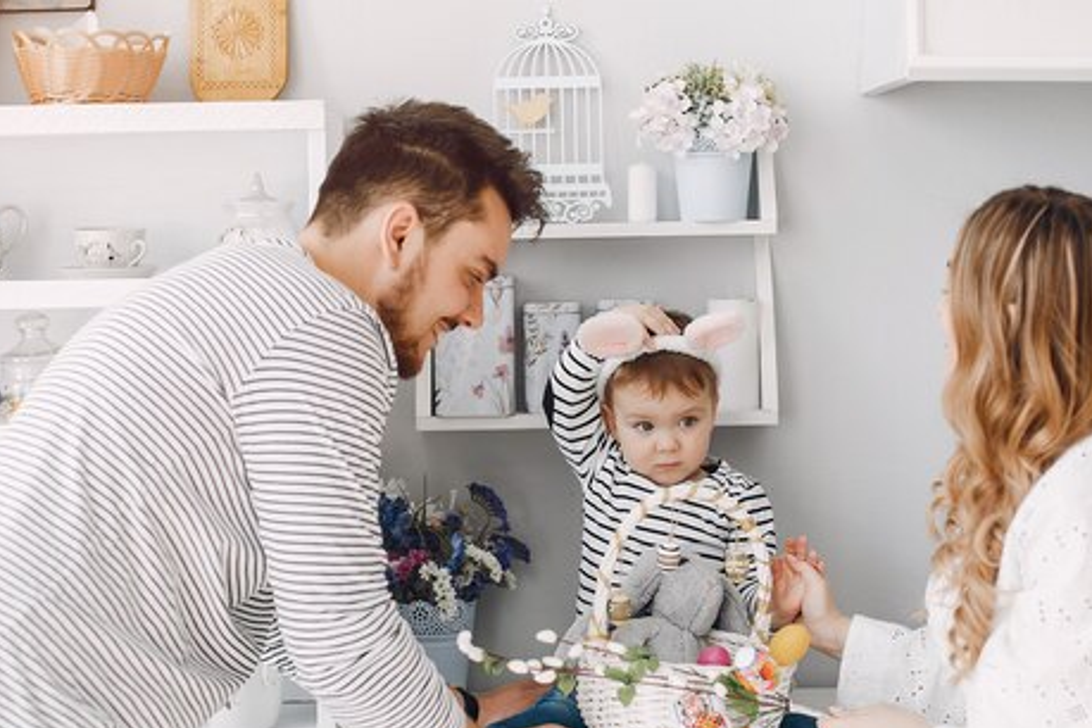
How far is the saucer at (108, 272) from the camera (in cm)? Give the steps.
Edges: (62, 271), (155, 271)
Physical span ~ 12.3 cm
Apparent span = 155 - 62 = 93 px
Focal length ~ 1760 px
Depth = focal length * physical span / apparent span = 1760 * 12.3 / 93 = 232.8 cm
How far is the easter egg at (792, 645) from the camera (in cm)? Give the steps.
Edges: (789, 624), (789, 668)
Physical span ~ 5.0 cm
Apparent span = 668 - 624 = 44 px
Depth = focal length * physical span / apparent span = 1760 * 5.0 / 44 = 200.0 cm
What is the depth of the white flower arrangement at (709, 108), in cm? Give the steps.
Edges: (631, 114), (788, 118)
Physical span ~ 21.0 cm
Apparent span = sqrt((788 - 631)**2 + (118 - 114)**2) = 157 px
Depth = focal length * physical span / apparent span = 1760 * 21.0 / 157 = 235.4 cm
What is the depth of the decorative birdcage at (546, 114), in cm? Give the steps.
Edges: (547, 6), (566, 223)
Physical span ~ 30.6 cm
Apparent span = sqrt((566 - 547)**2 + (223 - 6)**2) = 218 px
Depth = focal length * physical span / apparent span = 1760 * 30.6 / 218 = 247.0 cm
